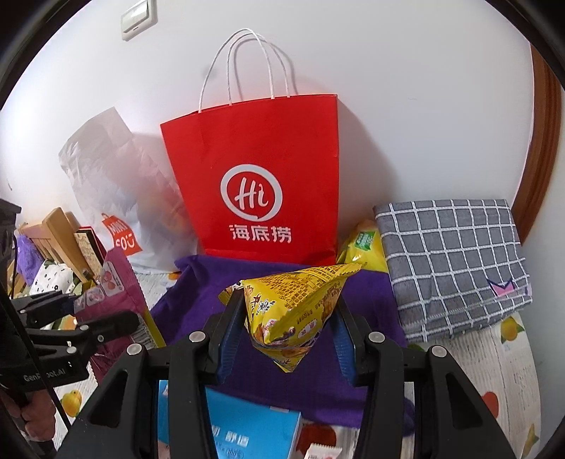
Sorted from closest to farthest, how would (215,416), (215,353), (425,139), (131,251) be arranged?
(215,353) → (215,416) → (425,139) → (131,251)

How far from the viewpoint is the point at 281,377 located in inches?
9.03

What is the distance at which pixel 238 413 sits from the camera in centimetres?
15.3

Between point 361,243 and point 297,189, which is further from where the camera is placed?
point 361,243

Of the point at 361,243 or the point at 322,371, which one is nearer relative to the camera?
the point at 322,371

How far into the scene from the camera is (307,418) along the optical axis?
0.555 feet

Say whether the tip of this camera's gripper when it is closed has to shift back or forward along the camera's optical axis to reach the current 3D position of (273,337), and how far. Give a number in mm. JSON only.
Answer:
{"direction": "back", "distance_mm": 53}

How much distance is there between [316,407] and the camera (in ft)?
0.604

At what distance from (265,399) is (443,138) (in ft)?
1.535

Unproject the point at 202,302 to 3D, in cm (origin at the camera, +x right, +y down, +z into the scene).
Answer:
(-14.0, 10.2, 32.9)

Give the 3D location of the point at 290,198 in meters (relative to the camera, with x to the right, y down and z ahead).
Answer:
(0.004, -0.052, 0.270)

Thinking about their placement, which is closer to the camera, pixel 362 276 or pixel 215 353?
pixel 215 353

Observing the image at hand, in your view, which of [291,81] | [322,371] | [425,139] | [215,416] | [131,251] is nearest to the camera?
[215,416]

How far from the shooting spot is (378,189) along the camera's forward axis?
14.09 inches

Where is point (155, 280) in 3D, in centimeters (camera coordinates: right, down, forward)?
(-26.5, 8.0, 37.5)

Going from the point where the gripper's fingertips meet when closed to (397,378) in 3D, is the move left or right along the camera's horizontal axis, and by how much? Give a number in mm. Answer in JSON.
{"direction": "right", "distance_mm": 32}

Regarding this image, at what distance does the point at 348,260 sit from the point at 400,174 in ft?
0.588

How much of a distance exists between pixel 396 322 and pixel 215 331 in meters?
0.246

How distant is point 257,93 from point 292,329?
1.092ft

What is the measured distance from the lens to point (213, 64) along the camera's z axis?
0.245 meters

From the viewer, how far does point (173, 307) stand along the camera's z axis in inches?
11.59

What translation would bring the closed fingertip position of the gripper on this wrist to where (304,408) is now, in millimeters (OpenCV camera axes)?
(16, 134, 42)

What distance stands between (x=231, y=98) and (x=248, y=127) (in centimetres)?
12.8

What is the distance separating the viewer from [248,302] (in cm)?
9.8

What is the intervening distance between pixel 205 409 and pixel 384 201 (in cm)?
40.1

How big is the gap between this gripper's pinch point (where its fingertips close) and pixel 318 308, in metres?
0.042

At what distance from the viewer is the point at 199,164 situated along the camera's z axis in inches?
10.05
